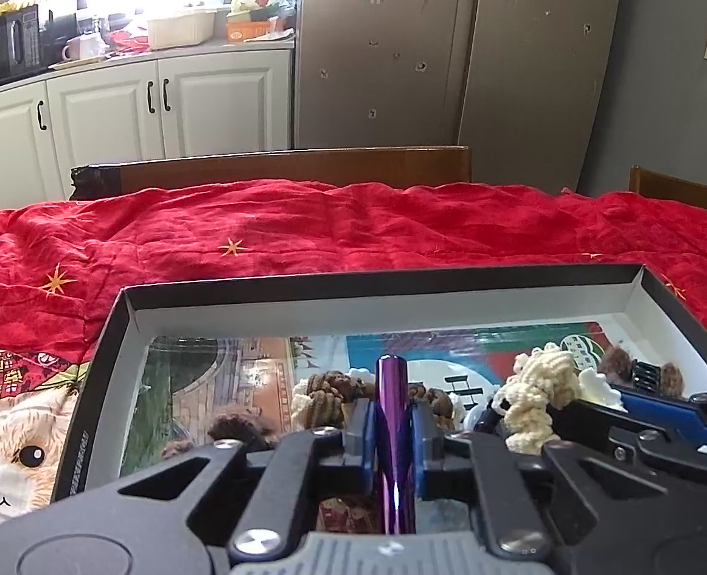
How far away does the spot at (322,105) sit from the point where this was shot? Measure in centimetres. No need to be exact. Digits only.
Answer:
113
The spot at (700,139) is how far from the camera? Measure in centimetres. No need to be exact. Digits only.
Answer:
89
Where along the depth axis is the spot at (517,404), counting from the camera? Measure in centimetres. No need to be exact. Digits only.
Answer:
16
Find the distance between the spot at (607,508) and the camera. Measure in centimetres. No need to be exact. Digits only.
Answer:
6
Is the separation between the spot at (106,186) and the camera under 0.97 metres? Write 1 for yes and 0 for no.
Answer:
1
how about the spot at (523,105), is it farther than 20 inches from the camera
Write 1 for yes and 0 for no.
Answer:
1
